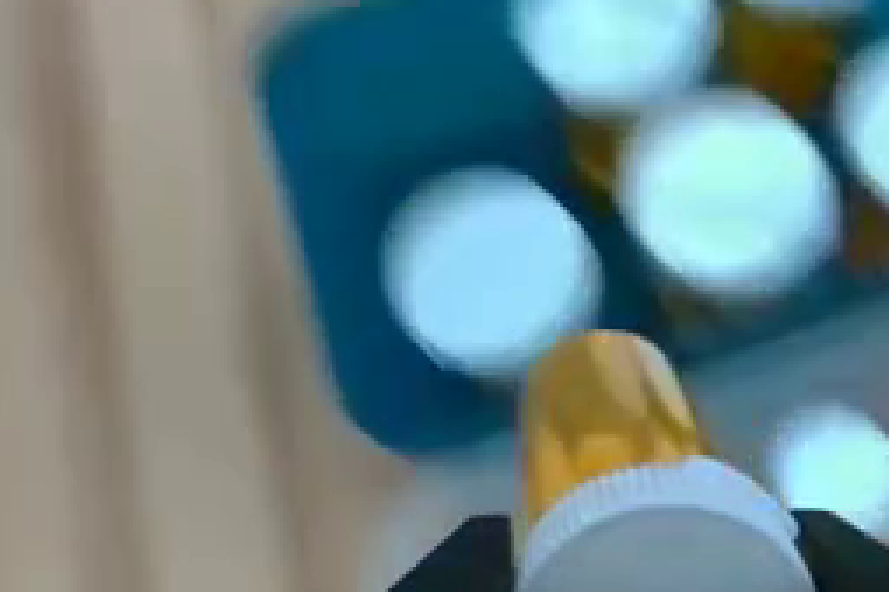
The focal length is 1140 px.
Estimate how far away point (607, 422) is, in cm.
10.8
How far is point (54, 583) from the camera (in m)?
0.322
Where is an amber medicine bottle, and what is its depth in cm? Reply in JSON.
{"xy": [642, 569], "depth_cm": 8.9}
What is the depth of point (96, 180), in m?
0.367
